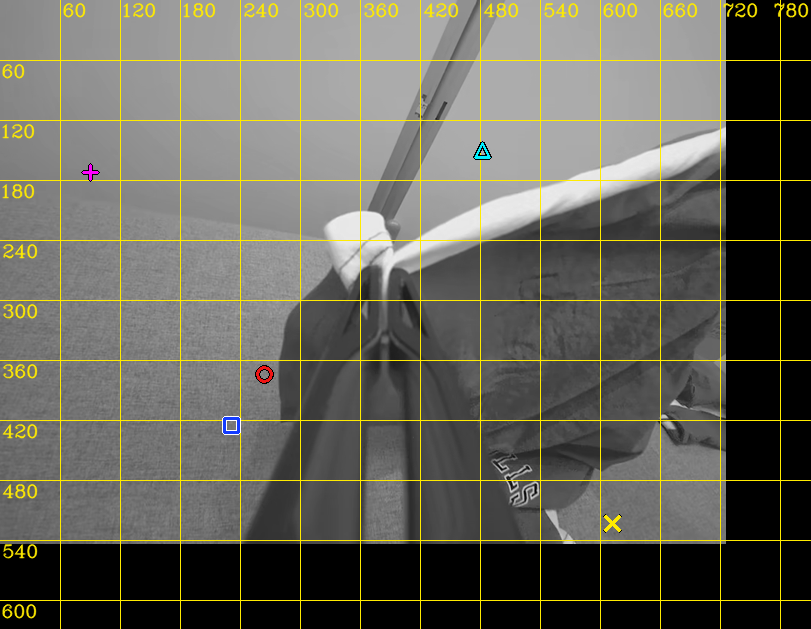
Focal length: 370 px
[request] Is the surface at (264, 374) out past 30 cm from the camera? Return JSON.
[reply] {"estimate": false}
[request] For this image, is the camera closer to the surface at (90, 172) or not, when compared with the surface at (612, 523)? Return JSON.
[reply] {"estimate": false}
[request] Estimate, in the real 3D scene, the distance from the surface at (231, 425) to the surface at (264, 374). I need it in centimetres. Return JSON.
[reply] {"estimate_cm": 3.8}
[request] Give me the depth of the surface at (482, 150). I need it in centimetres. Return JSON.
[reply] {"estimate_cm": 66.0}
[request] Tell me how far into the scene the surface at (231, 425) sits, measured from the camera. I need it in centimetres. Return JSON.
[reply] {"estimate_cm": 21.1}
